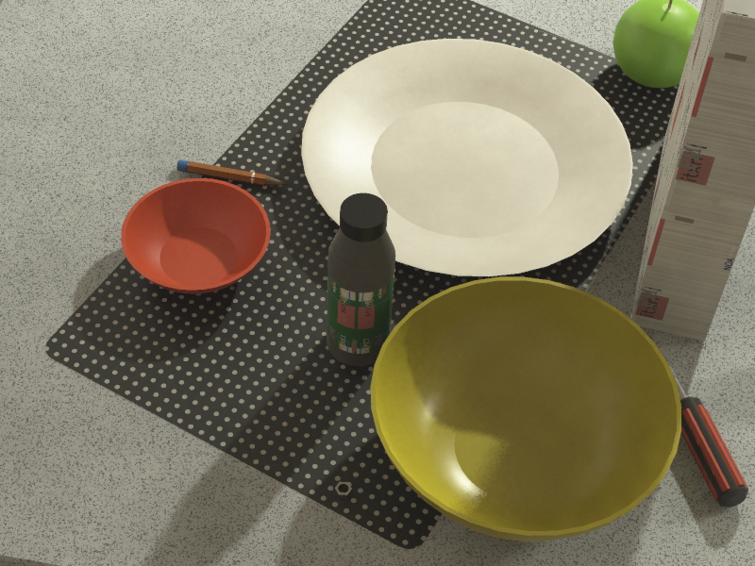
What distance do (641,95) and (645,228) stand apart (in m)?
0.147

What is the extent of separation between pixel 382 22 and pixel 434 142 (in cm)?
15.4

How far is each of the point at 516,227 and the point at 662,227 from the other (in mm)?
156

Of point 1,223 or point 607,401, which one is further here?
point 1,223

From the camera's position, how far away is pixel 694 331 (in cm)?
98.0

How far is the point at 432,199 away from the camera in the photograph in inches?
41.59

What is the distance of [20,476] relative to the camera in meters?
0.895

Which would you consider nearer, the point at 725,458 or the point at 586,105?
the point at 725,458

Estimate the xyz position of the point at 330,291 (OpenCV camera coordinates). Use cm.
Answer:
(-3.1, 0.6, 91.5)

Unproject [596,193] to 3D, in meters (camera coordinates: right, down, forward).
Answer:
(0.167, -0.068, 1.051)

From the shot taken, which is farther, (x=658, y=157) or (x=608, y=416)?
(x=658, y=157)

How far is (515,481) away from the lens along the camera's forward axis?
902 millimetres

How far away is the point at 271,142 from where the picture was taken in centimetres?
109.4

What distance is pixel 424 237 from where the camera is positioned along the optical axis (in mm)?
1028

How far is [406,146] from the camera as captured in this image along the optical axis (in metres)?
1.091

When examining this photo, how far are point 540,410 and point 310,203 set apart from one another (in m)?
0.248

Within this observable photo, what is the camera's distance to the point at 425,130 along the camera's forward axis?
1.103m
